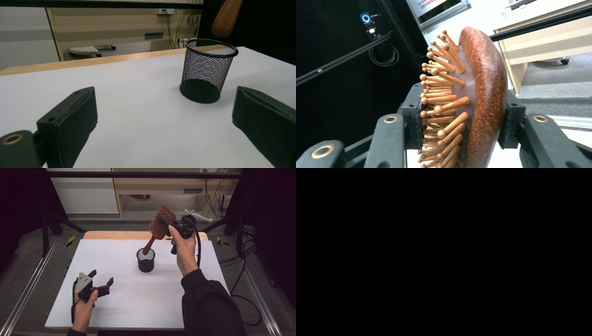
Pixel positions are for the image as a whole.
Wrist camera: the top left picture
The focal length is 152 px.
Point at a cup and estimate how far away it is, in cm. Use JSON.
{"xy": [207, 71], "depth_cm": 25.4}
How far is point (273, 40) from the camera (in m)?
0.907
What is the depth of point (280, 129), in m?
0.065
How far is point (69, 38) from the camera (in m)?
1.264
